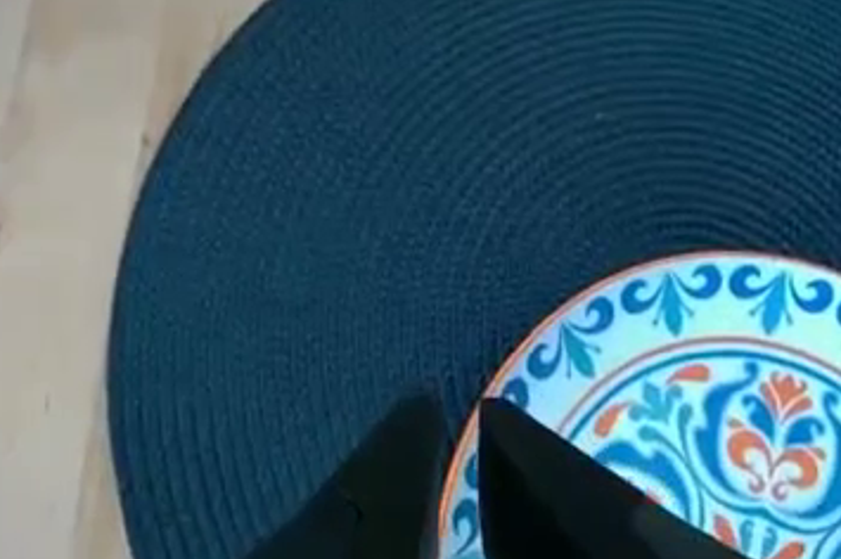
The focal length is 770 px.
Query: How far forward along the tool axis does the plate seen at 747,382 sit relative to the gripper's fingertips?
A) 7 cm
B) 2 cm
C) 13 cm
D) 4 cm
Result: C)
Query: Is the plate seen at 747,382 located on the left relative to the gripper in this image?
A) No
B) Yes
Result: A)
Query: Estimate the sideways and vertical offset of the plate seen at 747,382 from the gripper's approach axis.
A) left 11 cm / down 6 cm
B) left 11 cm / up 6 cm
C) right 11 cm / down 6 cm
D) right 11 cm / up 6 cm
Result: C)
